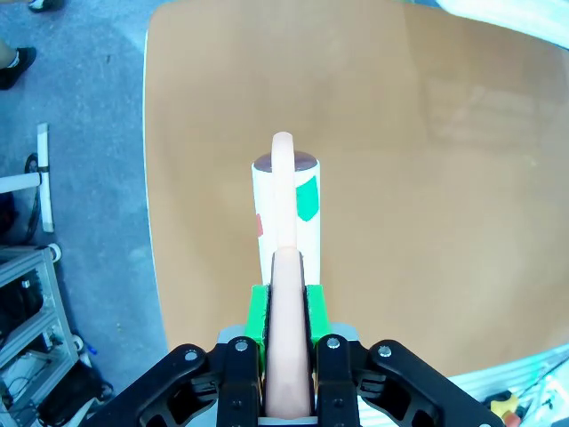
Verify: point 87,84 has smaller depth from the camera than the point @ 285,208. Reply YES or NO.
NO
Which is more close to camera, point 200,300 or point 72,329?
point 200,300
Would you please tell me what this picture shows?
It shows a view from above of a black and green gripper holding a long, pale pink object in front of a white cylinder with coloured patches on a brown table, with a blue-grey floor and a metal frame off to the left.
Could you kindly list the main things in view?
Gripper, long pale pink object, white cylinder, brown table, metal frame, floor
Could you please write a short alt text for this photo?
A gripper with green fingertips holds a long pale pink object over a brown tabletop, near a white cylinder.
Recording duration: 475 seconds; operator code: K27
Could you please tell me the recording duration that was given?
475 seconds
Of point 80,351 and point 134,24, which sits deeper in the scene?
point 80,351
